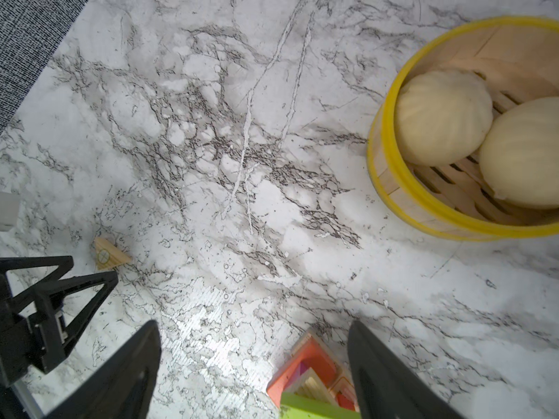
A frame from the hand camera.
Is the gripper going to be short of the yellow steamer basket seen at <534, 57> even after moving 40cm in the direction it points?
No

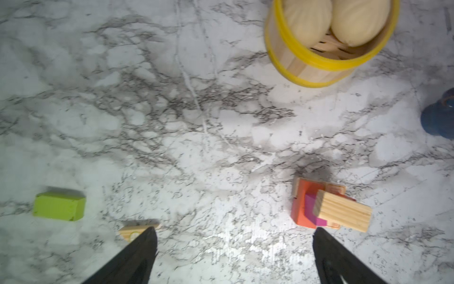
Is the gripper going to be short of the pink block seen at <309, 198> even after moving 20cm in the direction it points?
No

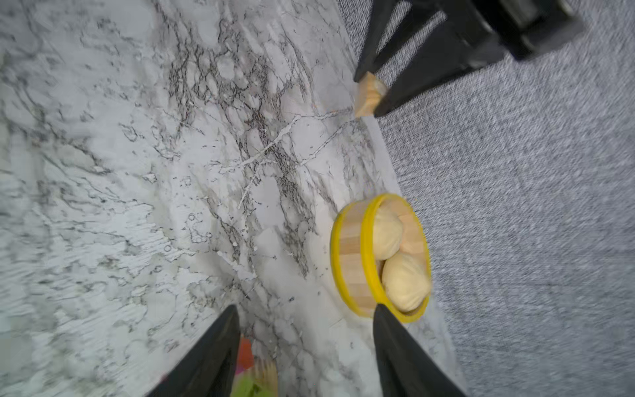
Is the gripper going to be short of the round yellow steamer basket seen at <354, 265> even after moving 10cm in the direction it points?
Yes

